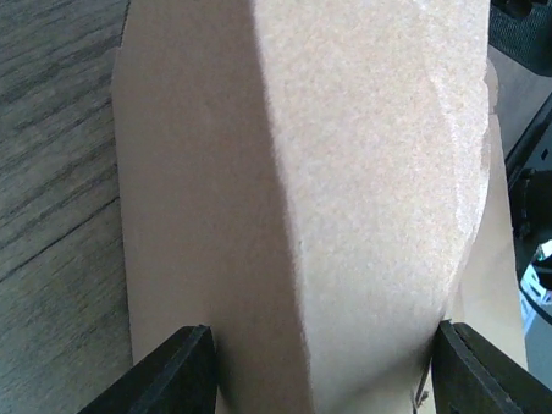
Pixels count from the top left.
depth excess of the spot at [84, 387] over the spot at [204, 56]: 12.8 cm
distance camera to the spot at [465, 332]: 8.4 cm
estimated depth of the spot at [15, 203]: 20.3 cm
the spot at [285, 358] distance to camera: 7.9 cm
